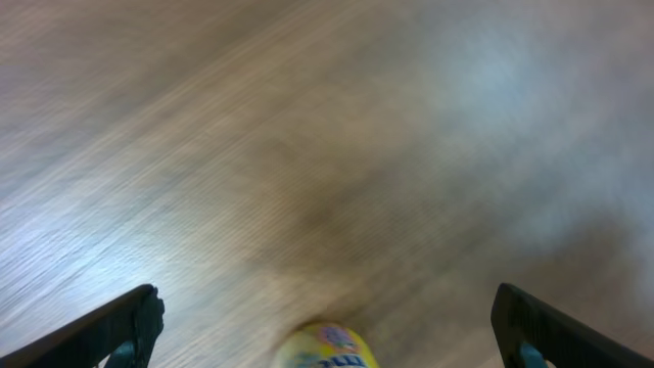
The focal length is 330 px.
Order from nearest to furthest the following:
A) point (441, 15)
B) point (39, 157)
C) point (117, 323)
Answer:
point (117, 323), point (39, 157), point (441, 15)

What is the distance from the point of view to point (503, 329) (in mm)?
89

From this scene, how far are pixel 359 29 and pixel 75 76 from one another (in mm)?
146

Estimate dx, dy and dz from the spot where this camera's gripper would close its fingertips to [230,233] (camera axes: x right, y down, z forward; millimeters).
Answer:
(-51, -8, 81)

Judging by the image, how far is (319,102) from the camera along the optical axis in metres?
0.180

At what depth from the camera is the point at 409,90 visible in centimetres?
18.7

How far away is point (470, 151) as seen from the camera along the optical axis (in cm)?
19.5

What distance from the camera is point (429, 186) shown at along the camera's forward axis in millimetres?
192

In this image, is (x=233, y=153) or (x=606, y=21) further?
(x=606, y=21)

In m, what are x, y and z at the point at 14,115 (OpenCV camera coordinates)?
(-0.150, -0.033, 0.158)

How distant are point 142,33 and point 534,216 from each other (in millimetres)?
244

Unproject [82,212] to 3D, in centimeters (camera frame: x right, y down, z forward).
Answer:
(-12.3, 1.4, 16.5)

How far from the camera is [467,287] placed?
0.200m

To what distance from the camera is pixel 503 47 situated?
194 millimetres

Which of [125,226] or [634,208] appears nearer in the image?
[125,226]

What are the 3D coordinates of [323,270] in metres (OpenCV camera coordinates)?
(-0.002, 0.048, 0.186)

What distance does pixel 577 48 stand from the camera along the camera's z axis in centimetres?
20.2

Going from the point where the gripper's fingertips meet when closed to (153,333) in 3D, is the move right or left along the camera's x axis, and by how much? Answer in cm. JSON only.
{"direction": "left", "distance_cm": 4.8}

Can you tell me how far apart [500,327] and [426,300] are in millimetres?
110

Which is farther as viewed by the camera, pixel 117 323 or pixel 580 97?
pixel 580 97

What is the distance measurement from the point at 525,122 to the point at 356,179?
111 millimetres

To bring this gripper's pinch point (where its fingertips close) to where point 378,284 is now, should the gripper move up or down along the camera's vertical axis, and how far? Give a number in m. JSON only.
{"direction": "down", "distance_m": 0.024}

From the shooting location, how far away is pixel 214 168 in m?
0.173

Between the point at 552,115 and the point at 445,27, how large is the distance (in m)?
0.086

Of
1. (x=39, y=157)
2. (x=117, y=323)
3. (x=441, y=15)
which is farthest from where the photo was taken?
(x=441, y=15)

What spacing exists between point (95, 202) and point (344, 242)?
13.1 centimetres

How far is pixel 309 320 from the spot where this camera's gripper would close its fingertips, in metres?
0.101
